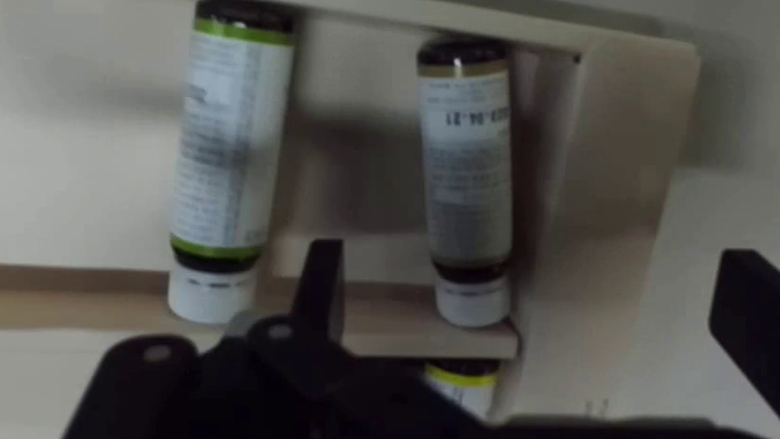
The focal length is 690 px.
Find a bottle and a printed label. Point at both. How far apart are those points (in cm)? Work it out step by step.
Bottle: pixel (243, 38), depth ~ 16.0 cm
Printed label: pixel (238, 80), depth ~ 16.4 cm
Offset across the image ~ 0.9 cm
Depth offset = 16.4 - 16.0 = 0.4 cm
Straight-line distance = sqrt(offset across the image**2 + depth offset**2) = sqrt(0.9**2 + 0.4**2) = 1.0 cm
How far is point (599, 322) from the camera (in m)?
0.206
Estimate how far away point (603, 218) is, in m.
0.194
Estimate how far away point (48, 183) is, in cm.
17.2
